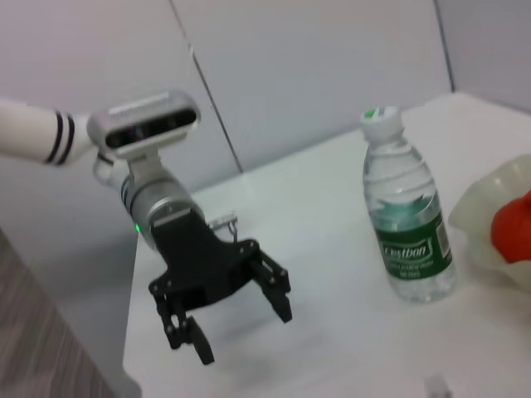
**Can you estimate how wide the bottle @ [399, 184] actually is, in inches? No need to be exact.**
2 inches

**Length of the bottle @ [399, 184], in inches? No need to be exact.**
7 inches

